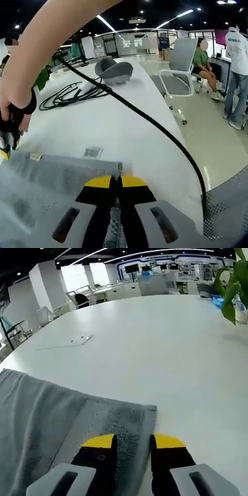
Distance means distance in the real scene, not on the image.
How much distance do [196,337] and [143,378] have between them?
0.156 meters

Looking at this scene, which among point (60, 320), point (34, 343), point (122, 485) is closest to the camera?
point (122, 485)

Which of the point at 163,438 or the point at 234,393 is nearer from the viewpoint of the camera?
the point at 163,438

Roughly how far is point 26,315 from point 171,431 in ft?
17.040

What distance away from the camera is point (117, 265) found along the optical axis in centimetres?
526.9

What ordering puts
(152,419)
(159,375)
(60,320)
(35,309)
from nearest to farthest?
(152,419) → (159,375) → (60,320) → (35,309)

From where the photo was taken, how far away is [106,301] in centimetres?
263.6

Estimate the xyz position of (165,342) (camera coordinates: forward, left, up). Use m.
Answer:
(0.249, -0.081, 0.060)

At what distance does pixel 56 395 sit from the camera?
20.4 cm

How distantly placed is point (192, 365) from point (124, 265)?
747.9 centimetres

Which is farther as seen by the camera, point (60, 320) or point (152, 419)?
point (60, 320)

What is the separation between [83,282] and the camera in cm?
479.7

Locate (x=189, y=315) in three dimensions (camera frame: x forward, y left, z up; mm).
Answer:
(343, -199, 177)

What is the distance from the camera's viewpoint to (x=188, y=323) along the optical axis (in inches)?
11.75

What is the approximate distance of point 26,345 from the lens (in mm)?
607

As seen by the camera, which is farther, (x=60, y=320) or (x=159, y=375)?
(x=60, y=320)

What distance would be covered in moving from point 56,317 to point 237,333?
13.361 feet

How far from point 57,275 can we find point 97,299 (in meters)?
2.519

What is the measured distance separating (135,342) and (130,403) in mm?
151

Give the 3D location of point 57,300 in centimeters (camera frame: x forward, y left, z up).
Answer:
(355.7, 224.6, 242.3)

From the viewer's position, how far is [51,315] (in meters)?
2.821

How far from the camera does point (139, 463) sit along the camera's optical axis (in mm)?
102

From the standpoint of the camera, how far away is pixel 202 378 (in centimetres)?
15.9
